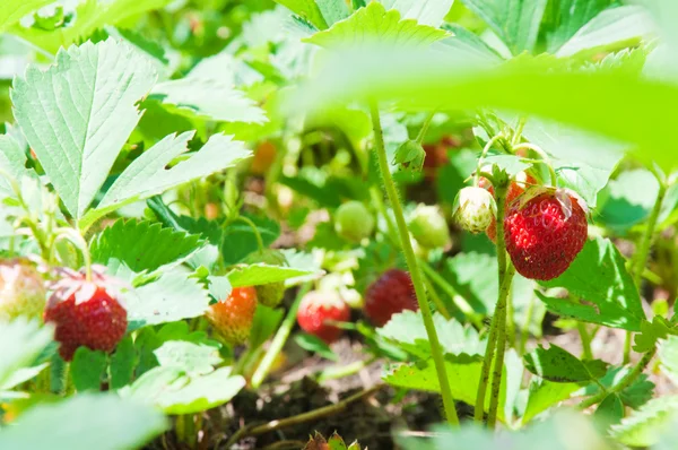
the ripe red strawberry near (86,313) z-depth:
36.6 centimetres
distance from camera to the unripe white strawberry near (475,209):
40.7 centimetres
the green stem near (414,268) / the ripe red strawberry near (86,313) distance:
11.6 centimetres
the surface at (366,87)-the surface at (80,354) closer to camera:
the surface at (366,87)
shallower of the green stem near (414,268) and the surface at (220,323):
the green stem near (414,268)
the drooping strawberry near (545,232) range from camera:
40.1 centimetres
